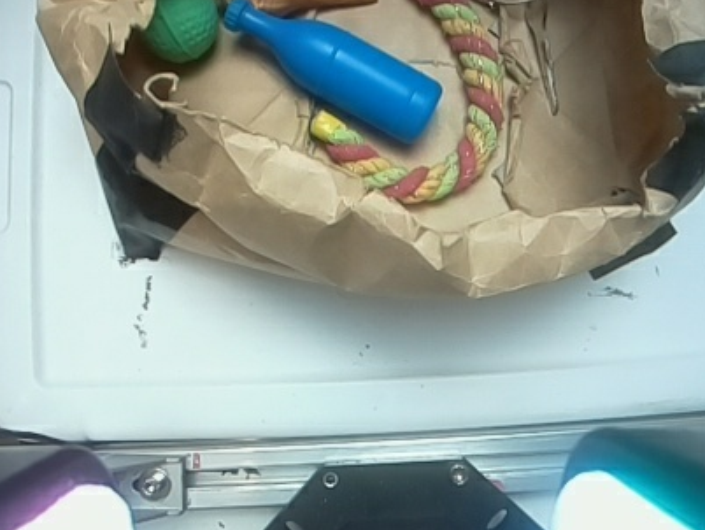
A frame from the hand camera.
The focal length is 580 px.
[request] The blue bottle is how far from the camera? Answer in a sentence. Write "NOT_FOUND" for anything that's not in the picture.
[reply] As far as I can tell, the blue bottle is 10.8in from the camera.
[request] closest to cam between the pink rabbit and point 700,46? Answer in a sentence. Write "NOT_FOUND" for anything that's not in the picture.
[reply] NOT_FOUND
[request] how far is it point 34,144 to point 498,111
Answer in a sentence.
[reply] The real-world distance between point 34,144 and point 498,111 is approximately 9.7in.
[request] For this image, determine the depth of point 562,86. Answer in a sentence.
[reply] From the lens, point 562,86 is about 11.8in away.
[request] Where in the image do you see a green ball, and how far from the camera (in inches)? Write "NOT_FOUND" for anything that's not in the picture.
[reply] 185,20, 10.5in
